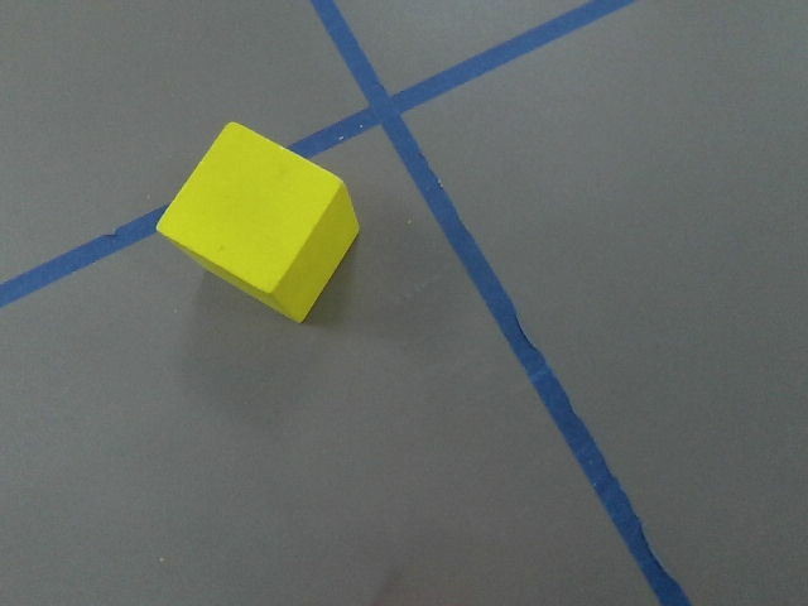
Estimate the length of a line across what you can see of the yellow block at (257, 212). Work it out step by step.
Real size ≈ 6.8 cm
Opposite edges: (192, 172), (339, 264)
Size in pixels = sqrt((339 - 192)^2 + (264 - 172)^2) = 173 px
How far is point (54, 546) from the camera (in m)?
0.232
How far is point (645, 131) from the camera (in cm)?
26.3
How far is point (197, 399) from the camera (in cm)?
24.3
